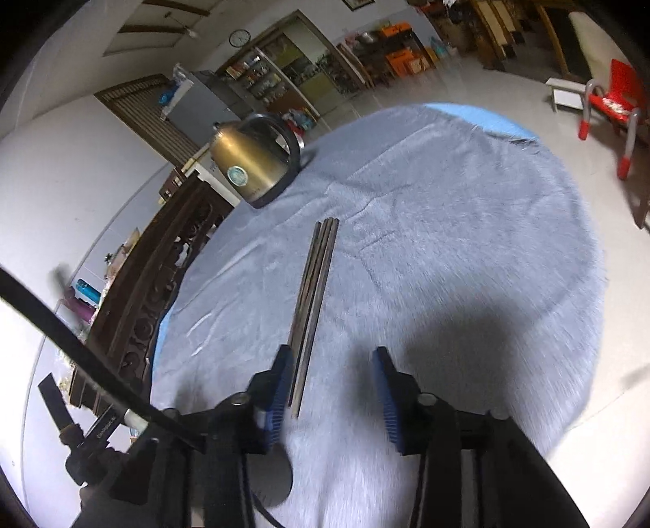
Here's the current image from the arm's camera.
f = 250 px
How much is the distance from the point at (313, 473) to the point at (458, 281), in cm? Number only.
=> 19.4
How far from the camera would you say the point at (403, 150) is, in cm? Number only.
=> 32.6
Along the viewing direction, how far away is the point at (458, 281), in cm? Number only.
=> 17.9
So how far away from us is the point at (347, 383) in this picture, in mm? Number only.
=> 191
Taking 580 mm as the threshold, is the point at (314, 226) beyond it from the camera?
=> No
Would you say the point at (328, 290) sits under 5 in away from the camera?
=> No
